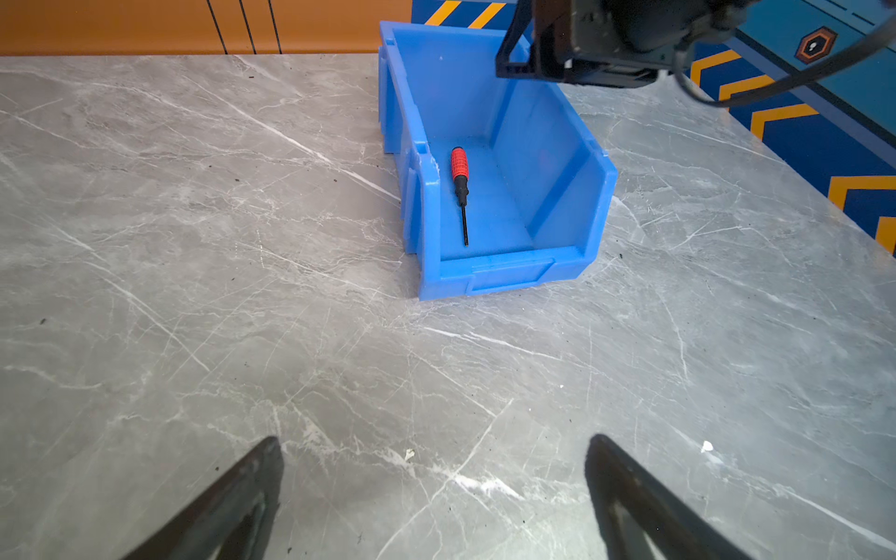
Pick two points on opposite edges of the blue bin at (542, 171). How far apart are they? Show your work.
True size ~ 25.0 cm
Edges: (479, 30), (521, 287)
Size in the image = sqrt((521 - 479)**2 + (287 - 30)**2) = 260 px
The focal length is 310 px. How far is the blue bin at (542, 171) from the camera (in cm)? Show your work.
Distance = focal length * true size / size in the image = 310 * 25.0 / 260 = 29.8 cm
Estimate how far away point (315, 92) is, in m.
0.42
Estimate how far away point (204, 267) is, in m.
0.27
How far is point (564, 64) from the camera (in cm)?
19.6
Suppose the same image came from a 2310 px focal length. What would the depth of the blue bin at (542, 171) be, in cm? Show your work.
Distance = focal length * true size / size in the image = 2310 * 25.0 / 260 = 222.1 cm
